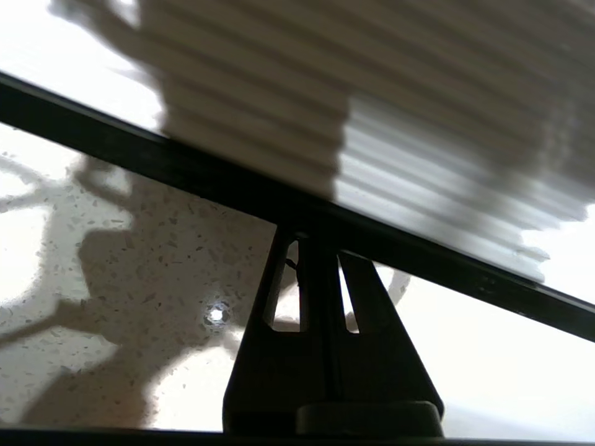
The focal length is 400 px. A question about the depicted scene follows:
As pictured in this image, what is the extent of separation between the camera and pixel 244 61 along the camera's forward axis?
0.234 feet

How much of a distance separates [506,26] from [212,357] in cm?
16.5

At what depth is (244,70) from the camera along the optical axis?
72mm

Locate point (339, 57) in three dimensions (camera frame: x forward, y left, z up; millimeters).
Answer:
(73, -7, 30)

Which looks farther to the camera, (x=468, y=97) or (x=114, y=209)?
(x=114, y=209)

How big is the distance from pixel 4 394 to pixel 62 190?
112 millimetres

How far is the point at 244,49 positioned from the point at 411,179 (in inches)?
1.60

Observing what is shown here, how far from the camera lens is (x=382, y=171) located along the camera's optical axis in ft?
0.266

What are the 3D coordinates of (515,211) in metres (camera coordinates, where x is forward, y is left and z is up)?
(0.088, -0.047, 0.002)

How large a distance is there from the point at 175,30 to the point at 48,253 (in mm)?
128

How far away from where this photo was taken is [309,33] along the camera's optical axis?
71 millimetres

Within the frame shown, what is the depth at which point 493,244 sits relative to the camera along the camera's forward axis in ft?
0.292

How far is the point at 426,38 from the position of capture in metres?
0.074

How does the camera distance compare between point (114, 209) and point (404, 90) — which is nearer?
point (404, 90)

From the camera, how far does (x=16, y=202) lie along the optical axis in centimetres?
14.8

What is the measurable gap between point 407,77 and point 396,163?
0.64 inches

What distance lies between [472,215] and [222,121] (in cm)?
5.5

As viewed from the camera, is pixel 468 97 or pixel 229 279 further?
pixel 229 279

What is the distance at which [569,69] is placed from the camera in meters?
0.079

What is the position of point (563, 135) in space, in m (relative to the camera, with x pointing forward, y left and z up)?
(0.083, -0.054, 0.018)

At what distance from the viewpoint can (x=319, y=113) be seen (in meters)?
0.076
